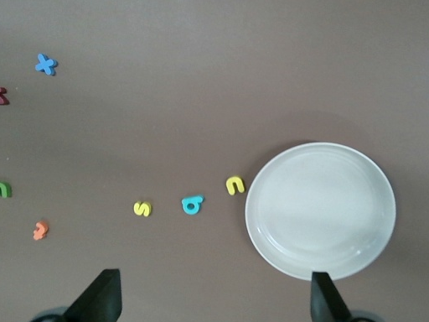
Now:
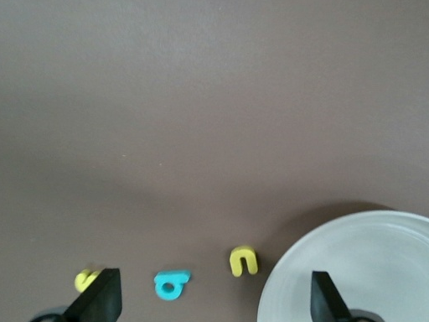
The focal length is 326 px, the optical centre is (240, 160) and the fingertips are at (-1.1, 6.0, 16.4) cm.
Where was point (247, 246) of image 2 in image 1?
[236, 175]
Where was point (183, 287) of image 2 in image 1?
[199, 205]
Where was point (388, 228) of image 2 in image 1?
[322, 155]
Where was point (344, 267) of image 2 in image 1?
[297, 182]
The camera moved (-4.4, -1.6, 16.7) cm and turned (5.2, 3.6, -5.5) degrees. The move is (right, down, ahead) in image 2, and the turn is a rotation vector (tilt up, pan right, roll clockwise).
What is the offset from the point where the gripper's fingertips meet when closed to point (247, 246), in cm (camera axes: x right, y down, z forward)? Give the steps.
In image 1: (236, 175)
Lens distortion: small
Corrected for the turn = (236, 175) rotated by (-5.2, -3.6, 5.5) degrees = (213, 203)
Shift in y = 203 - 246 = -43 px
Pixels from centre = 203 - 160 = 43 px
Depth = (focal length * move down - pixels from centre * move ahead) / shift = (326 * (-1.6) - 43 * 16.7) / (-43) = (-521.6 - 718.1) / (-43) = -1239.7 / (-43) = 28.8 cm
Right of the camera = (x - centre x) * depth / focal length = (247 - 240) * 28.8 / 326 = 0.6 cm
Down from the camera = (y - centre y) * depth / focal length = (246 - 160) * 28.8 / 326 = 7.6 cm
Offset = (right, down, depth) - fingertips = (0.6, 7.6, 28.8) - (-1.1, 6.0, 16.4) = (1.7, 1.6, 12.4) cm
Between the fingers? no
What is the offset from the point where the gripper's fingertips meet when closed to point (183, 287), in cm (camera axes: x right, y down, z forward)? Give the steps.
In image 1: (199, 205)
Lens distortion: small
Corrected for the turn = (199, 205) rotated by (-5.2, -3.6, 5.5) degrees = (171, 231)
Shift in y = 231 - 287 = -56 px
Pixels from centre = 231 - 160 = 71 px
Depth = (focal length * move down - pixels from centre * move ahead) / shift = (326 * (-1.6) - 71 * 16.7) / (-56) = (-521.6 - 1185.7) / (-56) = -1707.3 / (-56) = 30.5 cm
Right of the camera = (x - centre x) * depth / focal length = (183 - 240) * 30.5 / 326 = -5.3 cm
Down from the camera = (y - centre y) * depth / focal length = (287 - 160) * 30.5 / 326 = 11.9 cm
Offset = (right, down, depth) - fingertips = (-5.3, 11.9, 30.5) - (-1.1, 6.0, 16.4) = (-4.2, 5.9, 14.1) cm
Between the fingers? no
